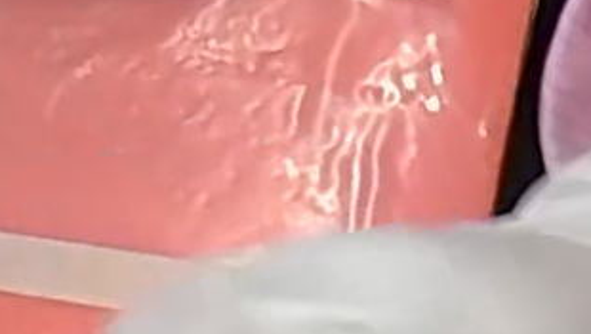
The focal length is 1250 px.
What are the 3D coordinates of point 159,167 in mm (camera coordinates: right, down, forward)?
(-39, 0, 360)

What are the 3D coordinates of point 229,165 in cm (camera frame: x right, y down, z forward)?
(-1.9, -0.1, 35.9)

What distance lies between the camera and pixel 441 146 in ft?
1.21

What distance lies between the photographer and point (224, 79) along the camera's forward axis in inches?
15.10

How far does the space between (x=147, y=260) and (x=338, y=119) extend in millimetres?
75

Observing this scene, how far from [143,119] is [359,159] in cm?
6.6

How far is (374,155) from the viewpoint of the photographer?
363mm

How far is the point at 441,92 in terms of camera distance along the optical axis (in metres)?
0.38

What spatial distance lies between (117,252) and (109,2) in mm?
106

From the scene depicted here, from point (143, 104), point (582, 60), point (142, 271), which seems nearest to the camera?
point (582, 60)

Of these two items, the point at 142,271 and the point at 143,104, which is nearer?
the point at 142,271

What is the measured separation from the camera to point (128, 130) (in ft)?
1.21

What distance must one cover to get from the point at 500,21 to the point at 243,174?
10.5 centimetres

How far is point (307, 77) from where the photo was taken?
0.38 m

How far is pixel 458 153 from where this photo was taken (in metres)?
0.37

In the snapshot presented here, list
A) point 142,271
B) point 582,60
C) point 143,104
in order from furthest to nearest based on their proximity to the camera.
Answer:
point 143,104
point 142,271
point 582,60

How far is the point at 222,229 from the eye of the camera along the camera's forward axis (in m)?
0.35

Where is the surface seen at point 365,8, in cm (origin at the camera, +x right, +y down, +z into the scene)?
(2.2, -5.1, 40.3)

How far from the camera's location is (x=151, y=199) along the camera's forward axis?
352 mm

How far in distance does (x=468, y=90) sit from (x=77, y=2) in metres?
0.13

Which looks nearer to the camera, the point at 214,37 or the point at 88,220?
the point at 88,220

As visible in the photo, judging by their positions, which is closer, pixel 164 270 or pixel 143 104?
pixel 164 270

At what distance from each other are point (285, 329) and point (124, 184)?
8.20 inches
